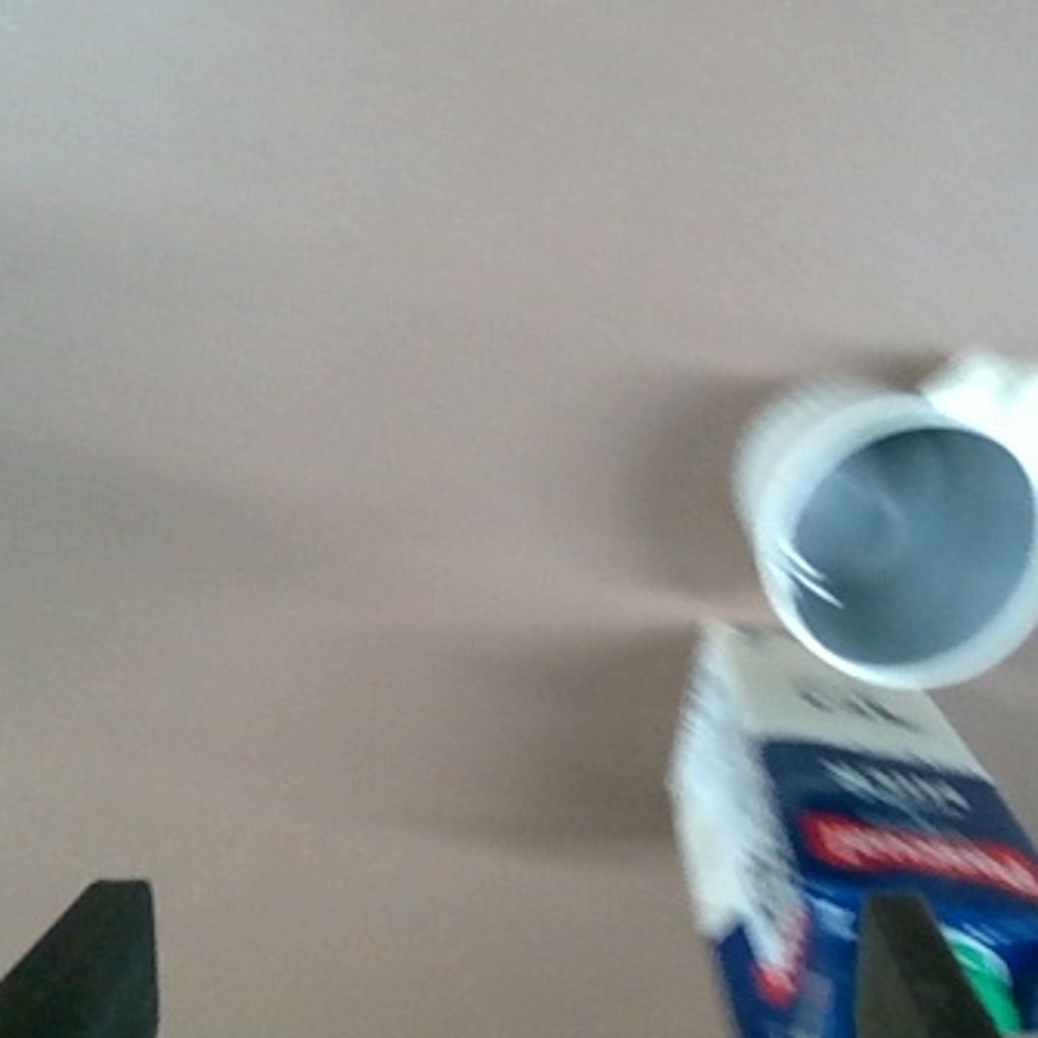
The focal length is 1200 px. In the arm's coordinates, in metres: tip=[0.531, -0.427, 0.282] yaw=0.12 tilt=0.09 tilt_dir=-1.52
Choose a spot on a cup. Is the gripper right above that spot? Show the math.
Cup: at (906, 539)
Spot straight below the gripper: (561, 536)
Gap right in the image ≈ 0.129 m
Gap up in the image ≈ -0.003 m
Image right, in the arm's axes = (cos(yaw), sin(yaw)) = (cos(0.12), sin(0.12)) = (0.993, 0.120)
Image up, in the arm's axes = (-sin(yaw), cos(yaw)) = (-0.120, 0.993)
Move = gap right × image right + gap up × image up = 0.129 × (0.993, 0.120) + (-0.003) × (-0.120, 0.993) = (0.128, 0.013) m
New position = tip + move = (0.531, -0.427) + (0.128, 0.013) = (0.659, -0.414) m
Distance to move = √(0.128² + 0.013²) = 0.129 m
Lined up (within 0.02 m)? 0.129 ≥ 0.02, so no
